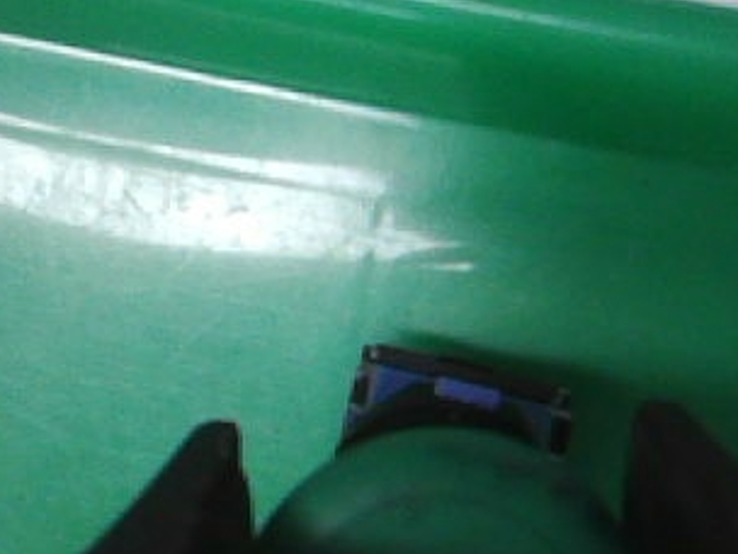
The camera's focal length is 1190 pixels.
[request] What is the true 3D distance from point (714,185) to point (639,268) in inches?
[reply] 0.7
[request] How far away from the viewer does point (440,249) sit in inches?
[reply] 7.3
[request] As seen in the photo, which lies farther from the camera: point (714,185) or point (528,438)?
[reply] point (714,185)
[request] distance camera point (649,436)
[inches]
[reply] 4.2
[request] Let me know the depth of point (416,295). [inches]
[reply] 7.3
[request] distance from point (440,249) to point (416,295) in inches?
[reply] 0.3
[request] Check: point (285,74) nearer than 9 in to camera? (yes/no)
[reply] Yes
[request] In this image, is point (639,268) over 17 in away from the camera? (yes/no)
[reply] No
